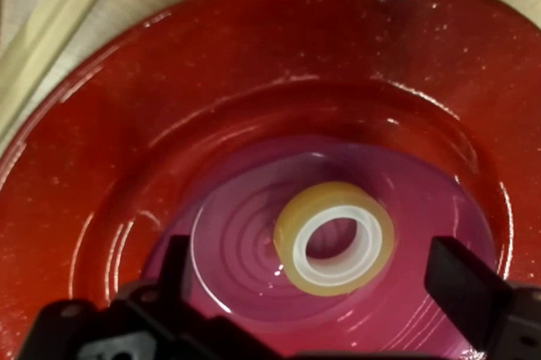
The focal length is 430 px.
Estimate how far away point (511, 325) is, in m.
0.095
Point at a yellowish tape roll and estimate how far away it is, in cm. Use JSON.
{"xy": [328, 276], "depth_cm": 17.9}
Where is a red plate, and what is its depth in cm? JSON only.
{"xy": [425, 75], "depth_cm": 15.0}
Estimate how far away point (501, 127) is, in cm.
16.2
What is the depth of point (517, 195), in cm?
17.7
